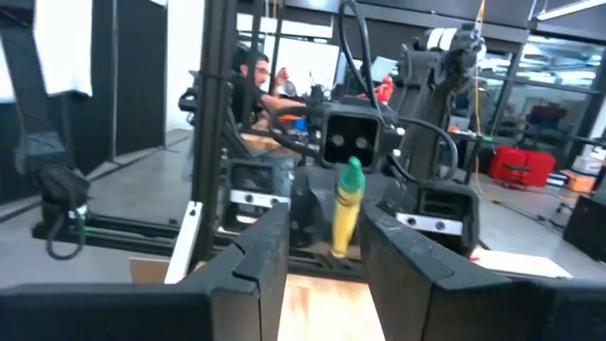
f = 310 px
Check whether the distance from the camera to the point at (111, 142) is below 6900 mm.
Yes.
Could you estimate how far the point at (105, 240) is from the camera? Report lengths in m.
0.520 m.
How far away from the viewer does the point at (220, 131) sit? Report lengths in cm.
46.0 cm.
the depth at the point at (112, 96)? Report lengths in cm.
286.2 cm.
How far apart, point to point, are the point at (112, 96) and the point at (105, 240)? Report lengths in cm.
285.9 cm.
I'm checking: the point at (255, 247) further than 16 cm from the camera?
No.
